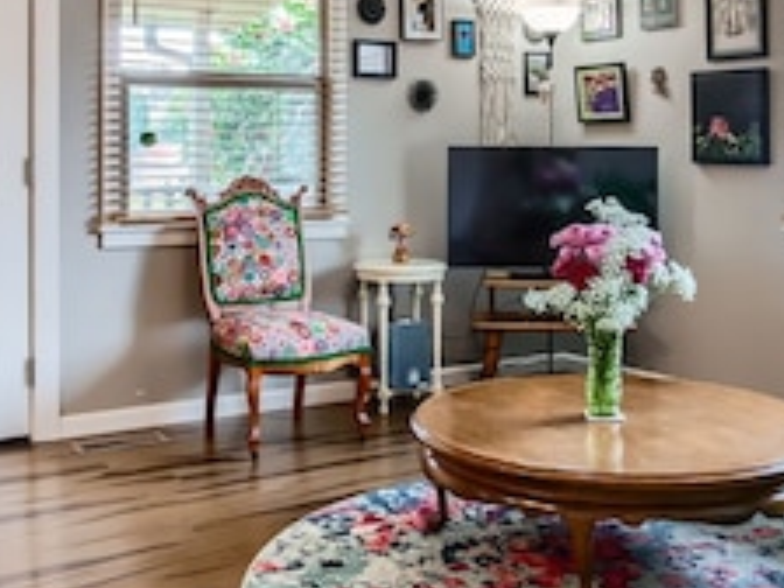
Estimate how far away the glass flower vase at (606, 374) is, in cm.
298.4
